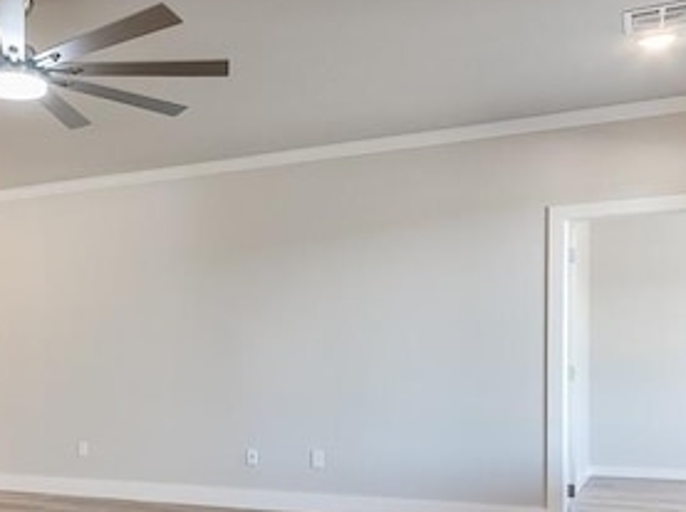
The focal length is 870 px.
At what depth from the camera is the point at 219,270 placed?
22.1 ft

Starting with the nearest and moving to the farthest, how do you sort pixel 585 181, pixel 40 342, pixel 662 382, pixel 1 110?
pixel 1 110
pixel 585 181
pixel 40 342
pixel 662 382

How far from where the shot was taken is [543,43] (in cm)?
471

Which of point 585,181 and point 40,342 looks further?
point 40,342

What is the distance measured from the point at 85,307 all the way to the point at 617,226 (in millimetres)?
5181

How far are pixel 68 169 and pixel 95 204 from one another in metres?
0.48

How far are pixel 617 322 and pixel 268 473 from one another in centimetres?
419

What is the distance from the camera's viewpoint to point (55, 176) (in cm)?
700

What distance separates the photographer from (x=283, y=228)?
663 centimetres

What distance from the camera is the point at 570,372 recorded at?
6820 millimetres

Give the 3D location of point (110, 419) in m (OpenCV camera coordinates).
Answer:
(-1.92, 1.36, 6.93)

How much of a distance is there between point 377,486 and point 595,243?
13.4 feet

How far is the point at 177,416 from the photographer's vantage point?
6756 millimetres

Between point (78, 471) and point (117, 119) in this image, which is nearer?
point (117, 119)

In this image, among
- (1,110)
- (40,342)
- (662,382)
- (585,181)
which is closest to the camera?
(1,110)

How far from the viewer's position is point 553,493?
587 centimetres

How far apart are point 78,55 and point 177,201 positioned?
369cm

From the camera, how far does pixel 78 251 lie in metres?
7.17

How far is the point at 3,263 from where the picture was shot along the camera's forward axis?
7.38 metres

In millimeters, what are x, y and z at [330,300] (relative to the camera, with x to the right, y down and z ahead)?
(-113, 333, 6456)

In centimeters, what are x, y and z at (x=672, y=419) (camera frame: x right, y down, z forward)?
(299, 156, 886)

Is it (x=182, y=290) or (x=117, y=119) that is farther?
(x=182, y=290)

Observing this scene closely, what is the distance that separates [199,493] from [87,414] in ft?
3.94
